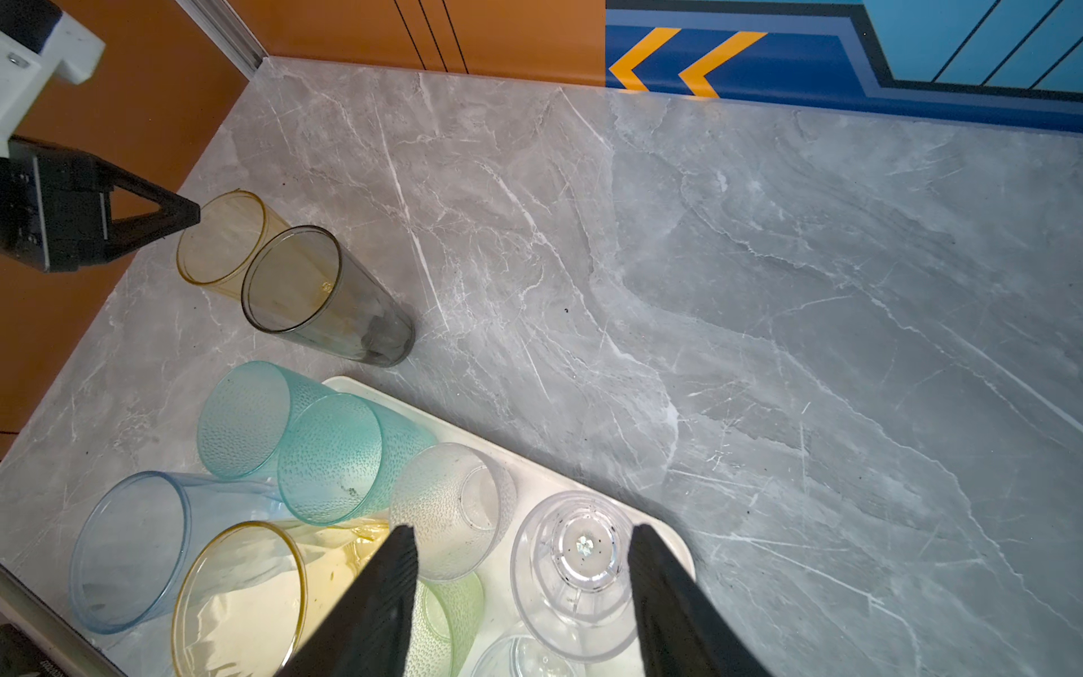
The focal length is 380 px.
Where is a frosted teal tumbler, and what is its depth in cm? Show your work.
Location: (347, 447)
Endpoints: (293, 422), (390, 494)
Apparent span = sqrt((390 - 293)^2 + (494 - 422)^2) = 121 px
Physical span ≈ 8.5 cm
Distance from the camera = focal length * physical span / apparent span = 380 * 8.5 / 121 = 26.7 cm
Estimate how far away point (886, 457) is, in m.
0.292
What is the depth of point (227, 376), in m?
0.291
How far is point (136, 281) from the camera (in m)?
0.518
